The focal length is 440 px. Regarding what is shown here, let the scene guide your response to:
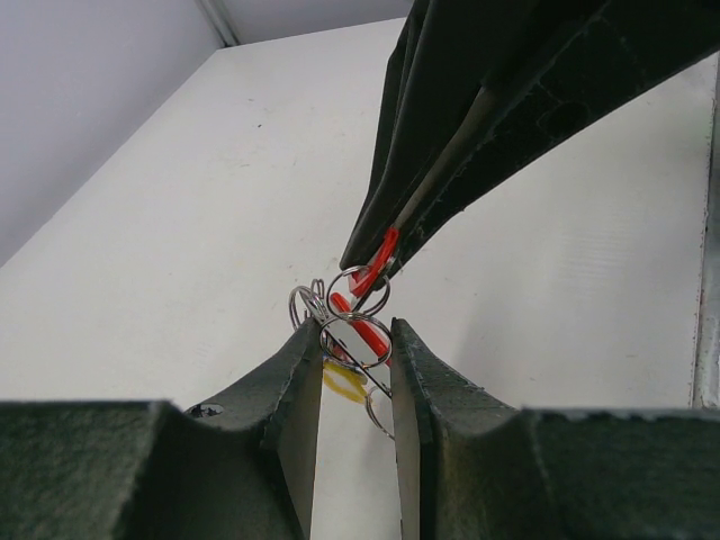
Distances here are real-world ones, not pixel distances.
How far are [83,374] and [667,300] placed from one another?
0.430 m

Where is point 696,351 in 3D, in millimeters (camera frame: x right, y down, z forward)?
(173, 40, 224)

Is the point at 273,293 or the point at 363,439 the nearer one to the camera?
the point at 363,439

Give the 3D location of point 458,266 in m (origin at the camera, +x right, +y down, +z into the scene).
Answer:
(0.068, -0.006, 0.306)

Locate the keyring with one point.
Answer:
(358, 335)

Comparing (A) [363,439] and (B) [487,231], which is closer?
(A) [363,439]

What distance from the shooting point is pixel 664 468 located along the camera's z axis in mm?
31

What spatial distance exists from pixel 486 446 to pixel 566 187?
1.029ft

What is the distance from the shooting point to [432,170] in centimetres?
11.4

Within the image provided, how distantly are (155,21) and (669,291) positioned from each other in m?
0.782

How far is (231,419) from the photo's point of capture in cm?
6.8

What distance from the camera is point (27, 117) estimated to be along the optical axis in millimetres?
564

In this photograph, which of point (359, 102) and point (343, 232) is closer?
point (343, 232)

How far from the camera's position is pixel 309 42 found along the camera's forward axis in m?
0.638

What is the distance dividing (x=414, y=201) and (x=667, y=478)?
97 mm

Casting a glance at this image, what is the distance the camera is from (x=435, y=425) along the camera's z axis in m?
0.064

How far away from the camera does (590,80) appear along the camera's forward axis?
8.7 cm

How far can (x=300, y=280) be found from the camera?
1.146 feet
